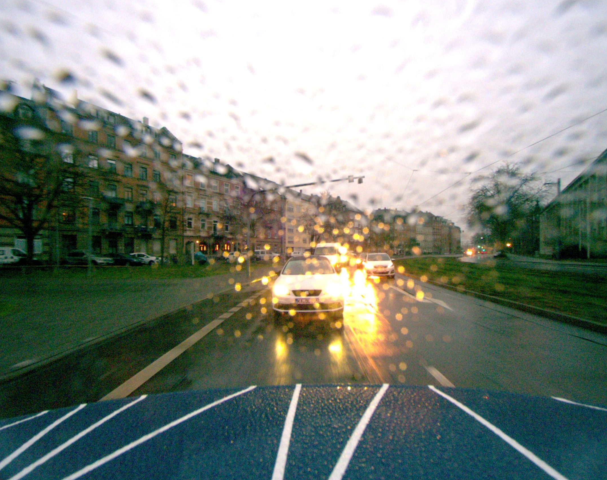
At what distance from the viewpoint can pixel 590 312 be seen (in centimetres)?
604

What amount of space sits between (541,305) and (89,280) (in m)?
19.5

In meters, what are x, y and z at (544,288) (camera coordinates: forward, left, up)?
(9.88, -9.15, -1.88)

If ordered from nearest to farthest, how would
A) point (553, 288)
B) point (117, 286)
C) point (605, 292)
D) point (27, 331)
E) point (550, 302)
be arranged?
point (27, 331)
point (550, 302)
point (605, 292)
point (553, 288)
point (117, 286)

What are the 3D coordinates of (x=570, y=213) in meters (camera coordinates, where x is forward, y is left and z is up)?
(46.99, -47.23, 4.55)

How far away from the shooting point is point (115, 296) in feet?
30.8

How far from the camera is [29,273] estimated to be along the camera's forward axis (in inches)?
689

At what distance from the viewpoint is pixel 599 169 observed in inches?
1324

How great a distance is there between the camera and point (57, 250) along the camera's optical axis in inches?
1160

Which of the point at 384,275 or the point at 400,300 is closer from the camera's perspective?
the point at 400,300

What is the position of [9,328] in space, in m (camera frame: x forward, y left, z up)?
(5.50, 6.52, -1.95)

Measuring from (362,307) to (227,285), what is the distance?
7.94 metres

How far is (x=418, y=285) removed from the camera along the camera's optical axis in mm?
12007

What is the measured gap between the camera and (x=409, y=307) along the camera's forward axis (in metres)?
7.46

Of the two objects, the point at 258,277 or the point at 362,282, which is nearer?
the point at 362,282

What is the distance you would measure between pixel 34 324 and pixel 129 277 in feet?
33.8

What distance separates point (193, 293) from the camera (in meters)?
10.4

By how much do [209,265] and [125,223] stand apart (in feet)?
56.2

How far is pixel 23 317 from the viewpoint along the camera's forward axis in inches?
251

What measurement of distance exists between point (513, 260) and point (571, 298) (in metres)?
31.1

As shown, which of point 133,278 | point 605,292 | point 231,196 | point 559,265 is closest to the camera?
point 605,292

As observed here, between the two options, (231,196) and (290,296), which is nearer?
(290,296)

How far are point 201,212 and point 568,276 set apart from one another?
44920 millimetres
